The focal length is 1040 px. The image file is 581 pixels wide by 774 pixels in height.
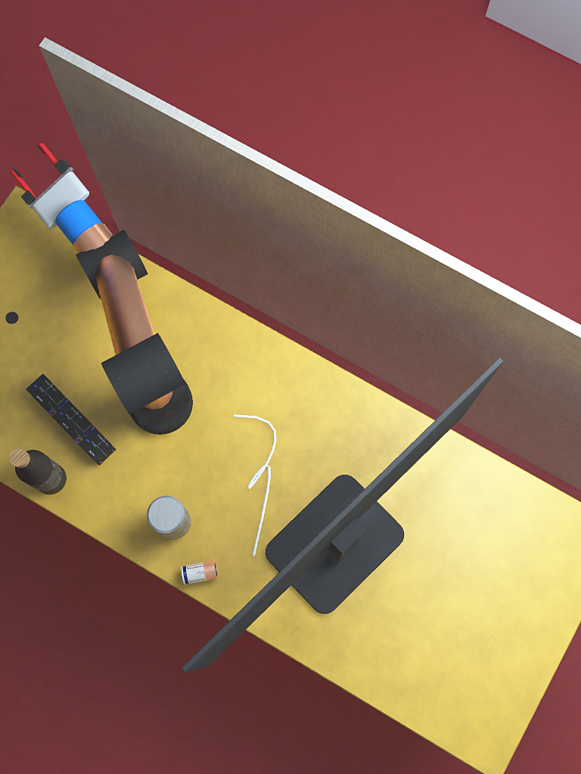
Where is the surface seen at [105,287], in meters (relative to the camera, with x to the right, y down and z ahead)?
(-0.320, -0.172, 1.793)

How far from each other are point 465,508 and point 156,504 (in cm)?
56.9

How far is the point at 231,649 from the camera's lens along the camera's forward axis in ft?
8.25

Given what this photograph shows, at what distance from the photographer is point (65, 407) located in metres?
1.93

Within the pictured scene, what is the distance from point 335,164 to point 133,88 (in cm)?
102.2

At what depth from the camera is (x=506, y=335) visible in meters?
1.94

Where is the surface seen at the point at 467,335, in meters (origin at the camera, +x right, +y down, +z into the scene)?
(0.351, -0.101, 2.052)

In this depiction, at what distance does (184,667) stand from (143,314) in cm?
61.4

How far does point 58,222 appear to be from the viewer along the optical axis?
1900 mm

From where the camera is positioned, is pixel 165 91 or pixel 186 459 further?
pixel 165 91

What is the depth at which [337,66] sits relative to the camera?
2.89 m

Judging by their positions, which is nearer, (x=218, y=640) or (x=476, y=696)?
(x=218, y=640)

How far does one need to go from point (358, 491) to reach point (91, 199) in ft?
4.28

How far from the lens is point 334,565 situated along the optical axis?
188.5 centimetres

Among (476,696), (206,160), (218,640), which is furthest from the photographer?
(206,160)

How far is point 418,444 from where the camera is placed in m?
1.44

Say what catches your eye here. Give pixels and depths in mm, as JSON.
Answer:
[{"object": "battery", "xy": [199, 572], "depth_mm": 1861}]

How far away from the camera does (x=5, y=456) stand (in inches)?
76.64
